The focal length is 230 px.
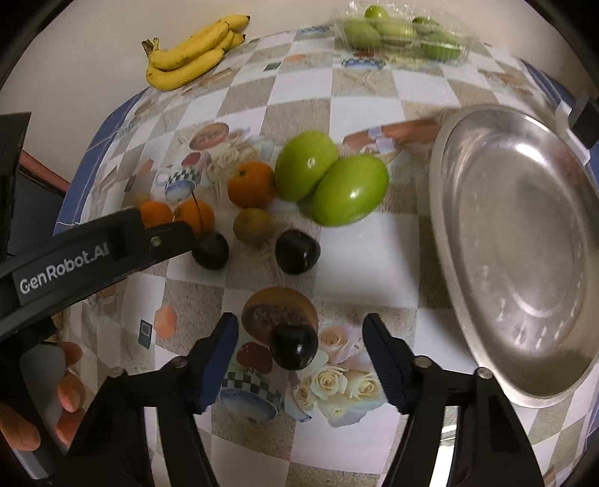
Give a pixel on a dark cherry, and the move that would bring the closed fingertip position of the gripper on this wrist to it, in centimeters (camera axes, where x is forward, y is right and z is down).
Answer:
[294, 346], offset (-0.9, -0.3, 1.3)

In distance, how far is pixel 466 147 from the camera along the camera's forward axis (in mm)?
126

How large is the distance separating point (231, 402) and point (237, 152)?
0.21 m

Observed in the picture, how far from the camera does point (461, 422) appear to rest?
51 millimetres

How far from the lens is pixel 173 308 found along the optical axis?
172 mm

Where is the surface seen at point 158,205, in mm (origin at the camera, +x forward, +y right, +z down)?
(171, -123, -45)

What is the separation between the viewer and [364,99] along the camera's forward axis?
17.3cm

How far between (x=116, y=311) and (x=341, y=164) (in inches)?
10.46

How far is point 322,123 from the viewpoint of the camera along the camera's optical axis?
17.7 centimetres

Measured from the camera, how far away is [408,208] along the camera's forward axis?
142mm

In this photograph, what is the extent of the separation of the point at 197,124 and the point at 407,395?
31.1 cm

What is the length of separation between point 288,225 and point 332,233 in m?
0.03

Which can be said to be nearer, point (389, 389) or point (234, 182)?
point (389, 389)

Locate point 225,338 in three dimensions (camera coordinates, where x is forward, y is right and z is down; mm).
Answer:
(95, -32, 36)

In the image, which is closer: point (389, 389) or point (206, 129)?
point (389, 389)

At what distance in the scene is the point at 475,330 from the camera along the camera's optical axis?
0.282ft

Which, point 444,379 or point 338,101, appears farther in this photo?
point 338,101

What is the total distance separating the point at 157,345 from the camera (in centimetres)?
16.7

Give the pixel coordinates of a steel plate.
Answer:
[524, 239]
